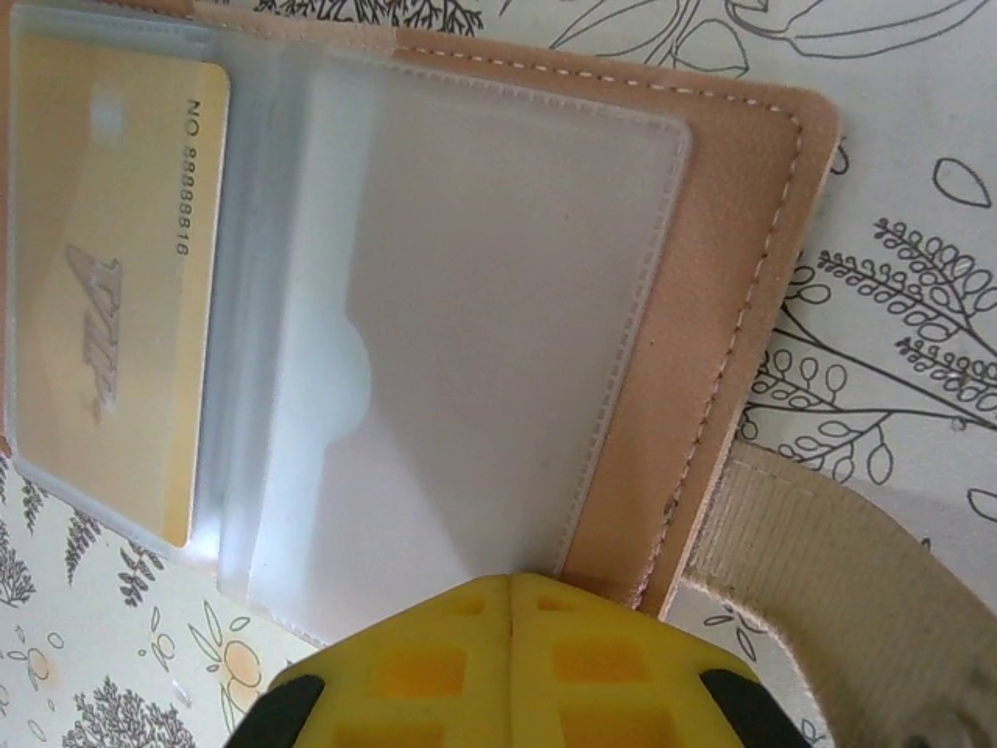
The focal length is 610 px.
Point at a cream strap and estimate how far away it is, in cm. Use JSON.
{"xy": [891, 642], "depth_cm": 7.1}
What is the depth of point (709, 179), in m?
0.071
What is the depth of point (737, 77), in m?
0.073
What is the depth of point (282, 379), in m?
0.102
